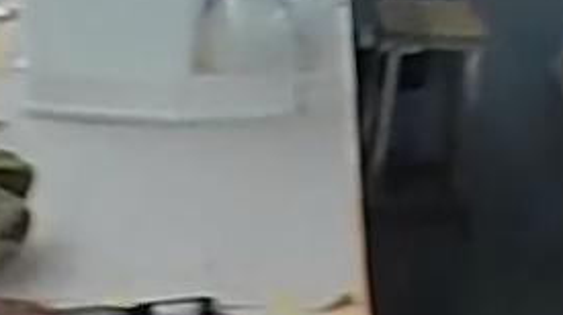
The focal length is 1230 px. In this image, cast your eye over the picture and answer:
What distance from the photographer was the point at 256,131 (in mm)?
1227

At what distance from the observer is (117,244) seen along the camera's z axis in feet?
4.172

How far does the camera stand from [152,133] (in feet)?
3.781

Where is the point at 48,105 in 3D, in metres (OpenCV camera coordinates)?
(-0.217, -0.048, 1.153)

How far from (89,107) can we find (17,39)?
29.1 cm

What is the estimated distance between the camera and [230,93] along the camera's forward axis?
1.143m

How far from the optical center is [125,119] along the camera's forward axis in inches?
45.51

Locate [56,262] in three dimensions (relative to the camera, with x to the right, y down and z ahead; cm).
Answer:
(-15.5, 7.3, 85.4)

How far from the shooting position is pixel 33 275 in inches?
32.36

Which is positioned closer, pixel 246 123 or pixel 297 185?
pixel 246 123

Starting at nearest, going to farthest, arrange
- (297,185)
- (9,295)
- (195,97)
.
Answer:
(9,295) < (195,97) < (297,185)

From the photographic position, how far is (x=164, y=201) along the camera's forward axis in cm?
124.9

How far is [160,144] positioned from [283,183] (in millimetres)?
204

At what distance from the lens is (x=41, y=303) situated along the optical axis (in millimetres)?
801

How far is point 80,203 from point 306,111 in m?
0.248

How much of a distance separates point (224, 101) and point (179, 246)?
0.230m

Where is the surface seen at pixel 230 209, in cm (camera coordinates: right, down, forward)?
(-5.5, 5.6, 131.7)

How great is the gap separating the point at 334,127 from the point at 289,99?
0.122m

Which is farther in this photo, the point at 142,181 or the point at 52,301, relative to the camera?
the point at 142,181

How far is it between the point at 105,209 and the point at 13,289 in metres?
0.423

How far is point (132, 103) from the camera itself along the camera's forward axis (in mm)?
1152

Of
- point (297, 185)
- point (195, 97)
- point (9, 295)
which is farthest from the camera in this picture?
point (297, 185)

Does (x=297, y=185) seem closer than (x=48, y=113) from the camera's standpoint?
No
